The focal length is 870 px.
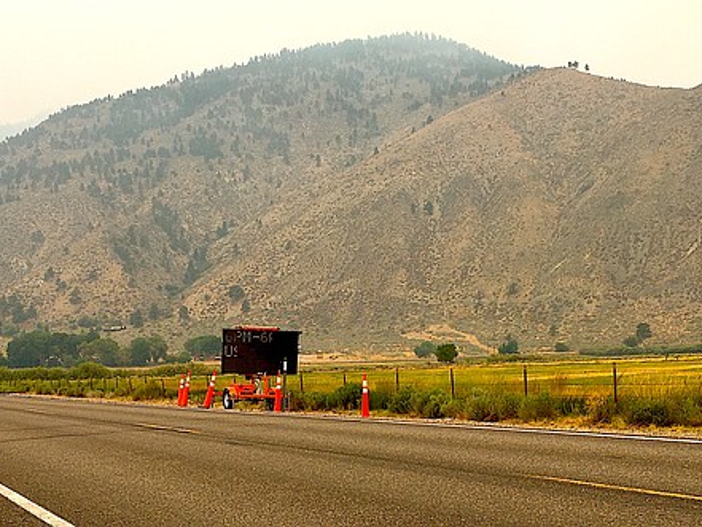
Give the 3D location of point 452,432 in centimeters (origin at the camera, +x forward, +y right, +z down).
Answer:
(1847, 215, 357)

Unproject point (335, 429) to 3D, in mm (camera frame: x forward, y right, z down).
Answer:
(19982, -365, 3790)

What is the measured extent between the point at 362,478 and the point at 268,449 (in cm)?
433

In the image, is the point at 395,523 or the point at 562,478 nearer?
the point at 395,523

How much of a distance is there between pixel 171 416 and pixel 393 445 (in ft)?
43.3

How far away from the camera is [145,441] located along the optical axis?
17.8 metres

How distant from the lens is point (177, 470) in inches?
510

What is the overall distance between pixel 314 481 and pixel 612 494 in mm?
3742

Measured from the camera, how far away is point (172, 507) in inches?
388

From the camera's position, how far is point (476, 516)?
8.60m

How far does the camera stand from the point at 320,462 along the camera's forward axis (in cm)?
1329

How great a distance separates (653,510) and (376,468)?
4599 mm

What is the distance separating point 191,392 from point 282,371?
1347 cm

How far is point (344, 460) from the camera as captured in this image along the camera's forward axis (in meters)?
13.4

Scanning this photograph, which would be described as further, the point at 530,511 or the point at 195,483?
the point at 195,483

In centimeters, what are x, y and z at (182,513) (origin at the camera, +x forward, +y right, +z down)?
(944, -182, 270)

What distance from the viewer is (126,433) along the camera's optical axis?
65.5 feet

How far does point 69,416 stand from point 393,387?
11.7 meters

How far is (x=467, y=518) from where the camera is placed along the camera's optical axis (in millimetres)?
8549

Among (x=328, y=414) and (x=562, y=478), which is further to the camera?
(x=328, y=414)

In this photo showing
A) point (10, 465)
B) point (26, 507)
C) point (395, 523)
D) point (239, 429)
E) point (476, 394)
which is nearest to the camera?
point (395, 523)

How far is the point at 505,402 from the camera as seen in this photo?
78.2 feet

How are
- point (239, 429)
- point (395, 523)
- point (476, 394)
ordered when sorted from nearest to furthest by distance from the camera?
point (395, 523)
point (239, 429)
point (476, 394)
